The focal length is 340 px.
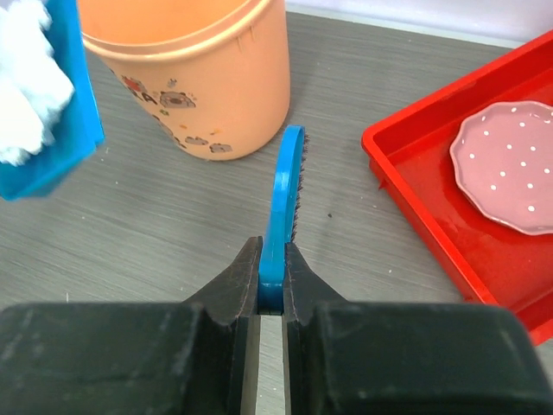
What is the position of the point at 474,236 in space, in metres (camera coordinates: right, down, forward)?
(0.256, 0.038, 0.437)

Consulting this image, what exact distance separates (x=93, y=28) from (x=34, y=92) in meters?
0.22

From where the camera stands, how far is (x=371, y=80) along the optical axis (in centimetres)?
54.3

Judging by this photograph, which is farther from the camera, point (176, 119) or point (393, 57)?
point (393, 57)

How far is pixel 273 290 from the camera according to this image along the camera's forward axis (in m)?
0.11

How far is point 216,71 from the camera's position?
0.33m

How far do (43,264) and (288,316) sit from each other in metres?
0.56

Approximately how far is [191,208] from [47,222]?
0.23 metres

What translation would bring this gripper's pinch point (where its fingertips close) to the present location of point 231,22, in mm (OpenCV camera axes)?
(-38, -179, 144)

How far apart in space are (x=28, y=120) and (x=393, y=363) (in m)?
0.23

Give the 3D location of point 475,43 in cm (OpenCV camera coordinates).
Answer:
(32.1, -26.5, 54.3)

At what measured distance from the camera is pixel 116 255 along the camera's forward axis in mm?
491

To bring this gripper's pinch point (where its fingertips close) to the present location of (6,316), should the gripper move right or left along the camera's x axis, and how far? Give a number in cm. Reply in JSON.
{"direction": "left", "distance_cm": 2.5}

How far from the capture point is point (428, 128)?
476 millimetres

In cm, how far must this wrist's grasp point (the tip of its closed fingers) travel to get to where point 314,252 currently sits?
31.5

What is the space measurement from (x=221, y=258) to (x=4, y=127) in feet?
1.02

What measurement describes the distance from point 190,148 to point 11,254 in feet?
1.07

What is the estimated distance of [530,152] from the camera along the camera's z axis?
45.7 cm

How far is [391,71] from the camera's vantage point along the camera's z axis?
21.46 inches

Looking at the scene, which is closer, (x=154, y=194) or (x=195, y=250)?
(x=195, y=250)

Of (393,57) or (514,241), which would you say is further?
(393,57)

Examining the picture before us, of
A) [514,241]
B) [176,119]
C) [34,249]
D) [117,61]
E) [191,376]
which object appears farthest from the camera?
[34,249]

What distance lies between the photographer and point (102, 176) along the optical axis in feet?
1.78

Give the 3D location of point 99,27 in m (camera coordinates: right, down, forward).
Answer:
(-0.203, -0.205, 0.382)

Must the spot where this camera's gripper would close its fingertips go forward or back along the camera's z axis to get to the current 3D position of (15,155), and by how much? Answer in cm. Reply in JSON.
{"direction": "forward", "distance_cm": 6.5}

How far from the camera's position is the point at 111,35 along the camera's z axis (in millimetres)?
400

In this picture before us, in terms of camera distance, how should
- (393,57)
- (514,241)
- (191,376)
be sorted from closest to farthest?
(191,376), (514,241), (393,57)
